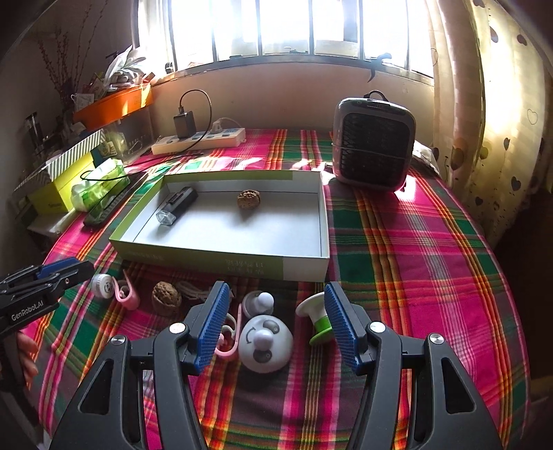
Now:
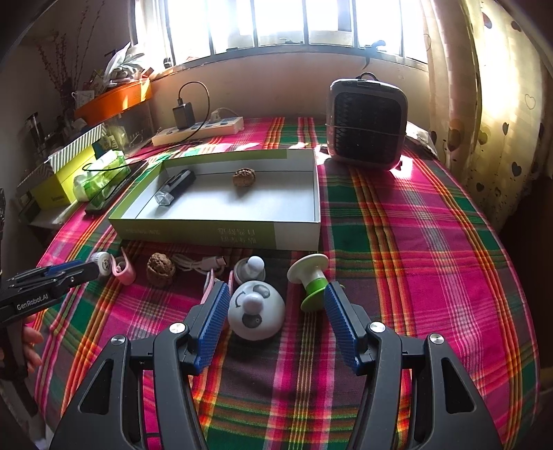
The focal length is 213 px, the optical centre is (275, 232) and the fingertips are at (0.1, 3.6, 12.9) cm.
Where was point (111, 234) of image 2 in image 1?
[111, 252]
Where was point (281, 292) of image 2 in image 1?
[290, 326]
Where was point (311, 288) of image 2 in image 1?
[320, 326]
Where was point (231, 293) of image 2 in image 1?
[241, 326]
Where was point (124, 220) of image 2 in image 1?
[126, 243]
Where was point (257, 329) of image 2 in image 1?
[267, 363]
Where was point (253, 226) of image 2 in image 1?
[261, 260]
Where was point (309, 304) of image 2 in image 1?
[317, 340]
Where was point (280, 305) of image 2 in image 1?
[289, 339]
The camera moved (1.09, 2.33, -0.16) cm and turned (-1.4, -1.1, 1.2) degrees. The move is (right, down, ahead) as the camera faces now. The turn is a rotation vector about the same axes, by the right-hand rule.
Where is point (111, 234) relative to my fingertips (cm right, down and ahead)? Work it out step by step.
Same point in image 1: (111, 252)
Lens distortion: too large to triangulate
Depth ≈ 23.4 cm
Right of the camera ≈ -23.0 cm
Down from the camera ≈ 0.3 cm
Offset = (right, down, depth) - fingertips = (-23.0, 0.3, 23.4) - (0.1, 3.6, 12.9) = (-23.1, -3.3, 10.5) cm
Would closing now pinch that exact spot? no
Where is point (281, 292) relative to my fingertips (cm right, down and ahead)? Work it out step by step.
Same point in image 1: (290, 326)
Lens distortion: too large to triangulate
Depth ≈ 16.4 cm
Right of the camera ≈ 0.5 cm
Down from the camera ≈ 4.8 cm
Offset = (right, down, depth) - fingertips = (0.5, 4.8, 16.4) - (0.1, 3.6, 12.9) = (0.4, 1.2, 3.5) cm
Would closing now pinch that exact spot? no
